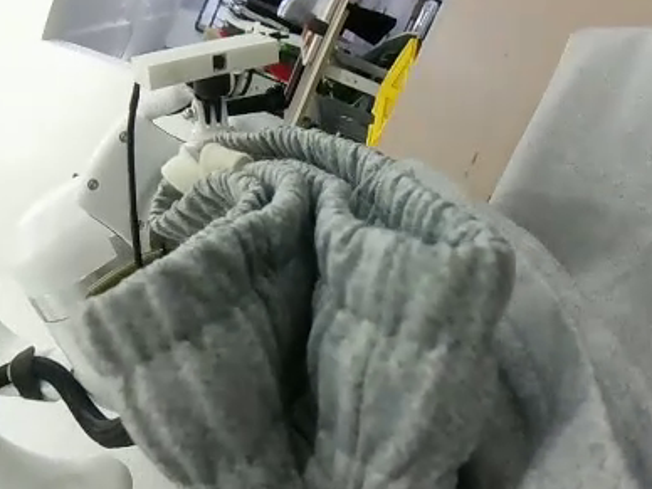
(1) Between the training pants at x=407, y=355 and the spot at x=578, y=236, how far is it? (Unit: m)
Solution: 0.222
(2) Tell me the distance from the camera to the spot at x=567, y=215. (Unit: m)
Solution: 0.291
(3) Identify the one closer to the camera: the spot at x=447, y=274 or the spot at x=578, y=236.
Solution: spot at x=447, y=274
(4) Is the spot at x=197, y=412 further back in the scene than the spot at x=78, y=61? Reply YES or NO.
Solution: NO
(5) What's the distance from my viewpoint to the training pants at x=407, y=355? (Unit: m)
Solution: 0.084
